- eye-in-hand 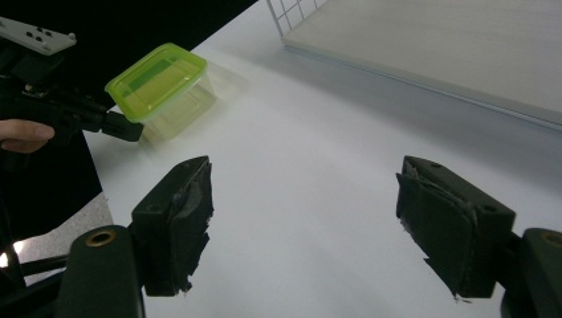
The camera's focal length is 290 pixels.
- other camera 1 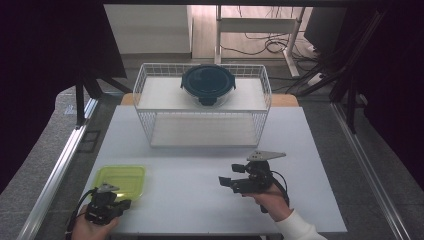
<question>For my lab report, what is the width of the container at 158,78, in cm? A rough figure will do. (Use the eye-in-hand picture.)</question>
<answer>11cm</answer>
